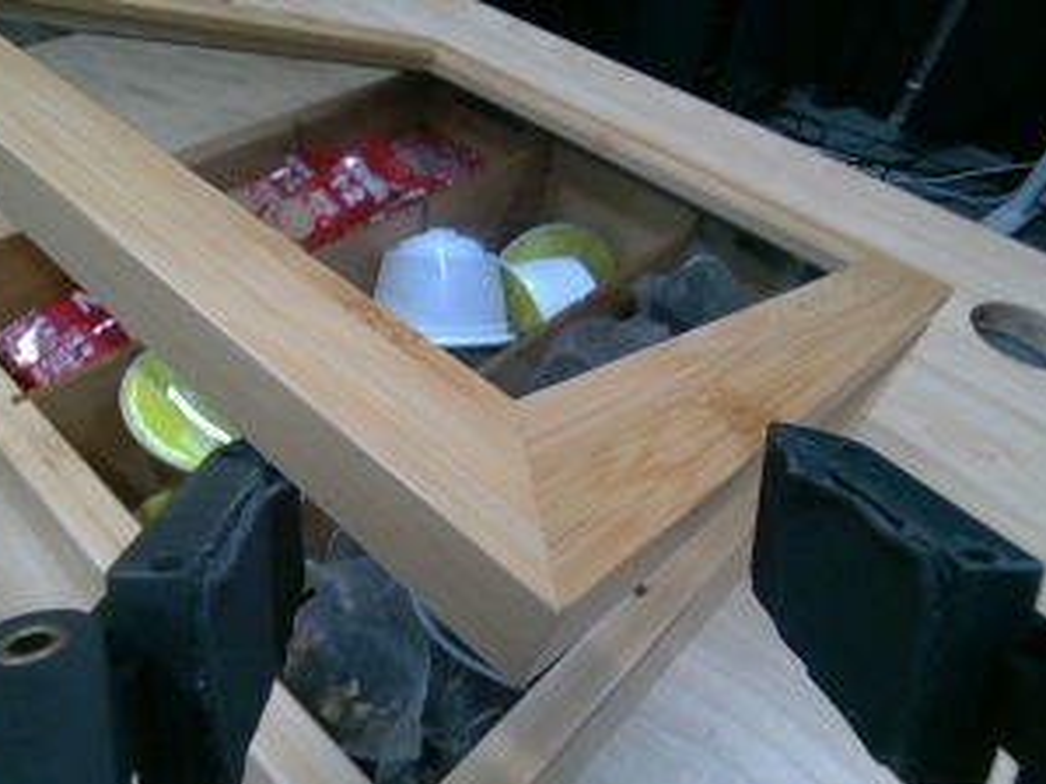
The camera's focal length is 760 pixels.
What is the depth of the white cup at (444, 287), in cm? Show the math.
Real size ≈ 3.9 cm
Endpoints: (379, 287), (502, 287)
Size in pixels = 502 − 379 = 123 px
Distance from the camera = focal length × real size / size in pixels = 760 × 3.9 / 123 = 24.1 cm
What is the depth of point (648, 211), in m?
0.28
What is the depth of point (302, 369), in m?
0.09
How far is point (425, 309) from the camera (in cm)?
23.7
